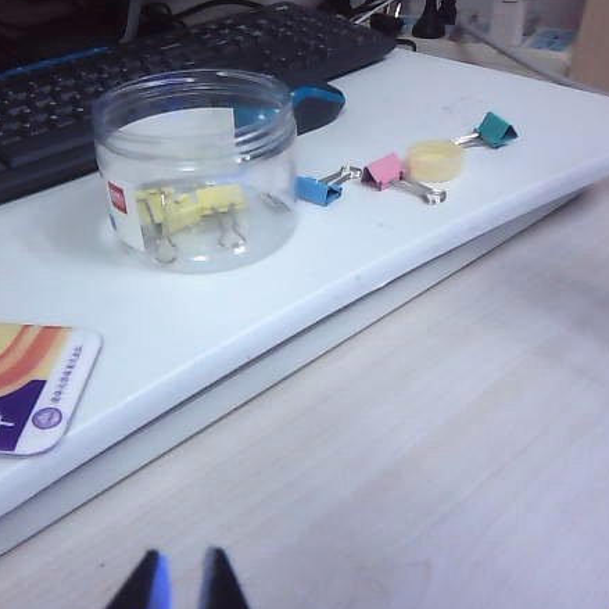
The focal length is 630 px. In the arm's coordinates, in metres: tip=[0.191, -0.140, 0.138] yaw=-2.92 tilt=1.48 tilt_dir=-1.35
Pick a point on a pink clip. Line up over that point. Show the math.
Pink clip: at (384, 171)
Going straight down, the gripper lands: below the image
Gap right in the image ≈ 0.082 m
Gap up in the image ≈ 0.296 m
Image right, in the arm's axes = (cos(yaw), sin(yaw)) = (cos(-2.92), sin(-2.92)) = (-0.976, -0.220)
Image up, in the arm's axes = (-sin(yaw), cos(yaw)) = (0.220, -0.976)
Move = gap right × image right + gap up × image up = 0.082 × (-0.976, -0.220) + 0.296 × (0.220, -0.976) = (-0.015, -0.307) m
New position = tip + move = (0.191, -0.140) + (-0.015, -0.307) = (0.176, -0.447) m
Length of the move = √((-0.015)² + (-0.307)²) = 0.307 m
Lined up to begin with (within 0.02 m)? 0.307 ≥ 0.02, so no
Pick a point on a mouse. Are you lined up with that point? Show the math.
Mouse: at (319, 101)
Going straight down, the gripper lands: below the image
Gap right in the image ≈ 0.051 m
Gap up in the image ≈ 0.381 m
Image right, in the arm's axes = (cos(yaw), sin(yaw)) = (cos(-2.92), sin(-2.92)) = (-0.976, -0.220)
Image up, in the arm's axes = (-sin(yaw), cos(yaw)) = (0.220, -0.976)
Move = gap right × image right + gap up × image up = 0.051 × (-0.976, -0.220) + 0.381 × (0.220, -0.976) = (0.034, -0.383) m
New position = tip + move = (0.191, -0.140) + (0.034, -0.383) = (0.225, -0.523) m
Length of the move = √(0.034² + (-0.383)²) = 0.385 m
Lined up (within 0.02 m)? 0.385 ≥ 0.02, so no
